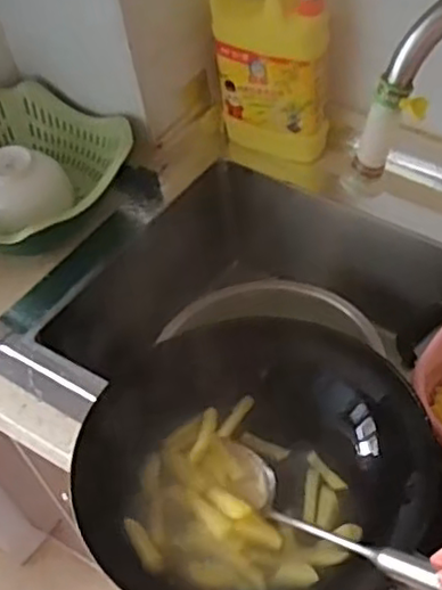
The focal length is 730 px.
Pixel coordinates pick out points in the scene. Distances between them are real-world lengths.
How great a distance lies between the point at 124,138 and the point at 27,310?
9.52 inches

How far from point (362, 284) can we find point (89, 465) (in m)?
0.516

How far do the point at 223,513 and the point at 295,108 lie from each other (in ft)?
1.752

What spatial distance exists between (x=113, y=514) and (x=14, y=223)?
1.449 ft

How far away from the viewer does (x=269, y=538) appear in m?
0.621

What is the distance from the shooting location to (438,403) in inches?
27.68

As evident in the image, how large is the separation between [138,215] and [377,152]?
16.66 inches

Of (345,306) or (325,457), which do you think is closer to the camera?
(325,457)

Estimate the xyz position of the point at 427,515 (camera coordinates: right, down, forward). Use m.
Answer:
(0.180, 0.191, 0.597)

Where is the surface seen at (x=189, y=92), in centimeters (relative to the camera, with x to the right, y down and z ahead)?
(-3.6, -24.9, 100.4)

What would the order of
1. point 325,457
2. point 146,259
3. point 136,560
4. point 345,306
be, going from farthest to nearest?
point 146,259
point 345,306
point 325,457
point 136,560

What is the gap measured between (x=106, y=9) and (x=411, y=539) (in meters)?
0.660

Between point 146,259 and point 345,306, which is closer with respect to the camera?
point 345,306

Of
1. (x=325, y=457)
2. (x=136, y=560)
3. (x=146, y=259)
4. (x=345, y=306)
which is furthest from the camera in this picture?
(x=146, y=259)

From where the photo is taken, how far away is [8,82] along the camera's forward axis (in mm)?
1040

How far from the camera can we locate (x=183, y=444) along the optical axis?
27.77 inches

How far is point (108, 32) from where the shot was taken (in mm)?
912

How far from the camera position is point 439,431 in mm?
653

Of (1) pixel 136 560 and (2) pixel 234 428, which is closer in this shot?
(1) pixel 136 560

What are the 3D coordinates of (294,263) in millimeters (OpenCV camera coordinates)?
(116, -44, 1151)

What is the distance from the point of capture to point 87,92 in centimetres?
101.7

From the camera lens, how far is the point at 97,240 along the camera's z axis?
0.981 metres

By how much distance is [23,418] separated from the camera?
79.6 centimetres
